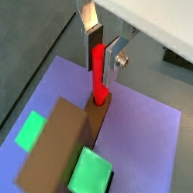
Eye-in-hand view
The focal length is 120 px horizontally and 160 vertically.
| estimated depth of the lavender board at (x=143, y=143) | 6.5 inches |
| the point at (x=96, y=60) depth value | 5.2 inches |
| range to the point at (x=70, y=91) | 8.2 inches |
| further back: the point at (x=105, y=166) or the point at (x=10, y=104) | The point at (x=10, y=104) |
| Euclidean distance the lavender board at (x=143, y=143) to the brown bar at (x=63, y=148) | 4.5 inches |
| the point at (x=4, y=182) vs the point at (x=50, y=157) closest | The point at (x=50, y=157) |
